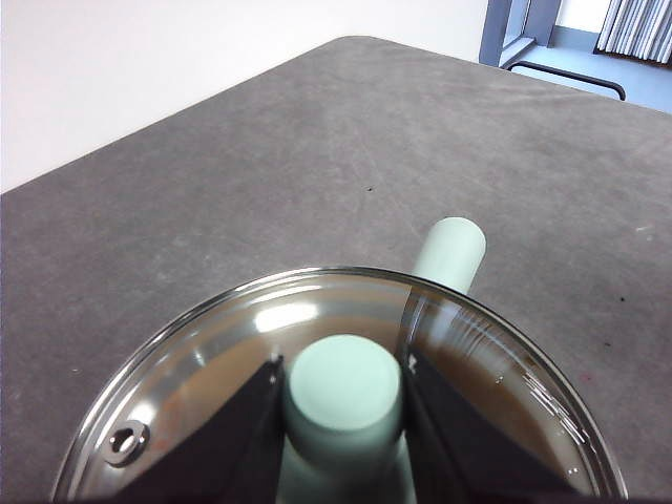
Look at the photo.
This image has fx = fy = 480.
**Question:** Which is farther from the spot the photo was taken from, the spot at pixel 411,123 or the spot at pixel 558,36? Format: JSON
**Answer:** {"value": "spot at pixel 558,36"}

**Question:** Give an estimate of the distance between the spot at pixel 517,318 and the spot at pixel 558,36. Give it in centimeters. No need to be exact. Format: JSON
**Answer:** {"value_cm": 311}

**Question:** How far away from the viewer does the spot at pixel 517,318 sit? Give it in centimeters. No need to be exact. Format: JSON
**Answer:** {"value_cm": 36}

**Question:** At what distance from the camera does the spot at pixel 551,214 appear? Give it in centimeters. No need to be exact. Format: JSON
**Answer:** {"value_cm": 45}

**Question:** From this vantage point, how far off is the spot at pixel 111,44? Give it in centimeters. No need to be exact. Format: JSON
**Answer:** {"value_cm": 50}

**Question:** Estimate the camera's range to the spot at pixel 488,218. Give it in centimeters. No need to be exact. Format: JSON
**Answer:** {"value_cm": 45}

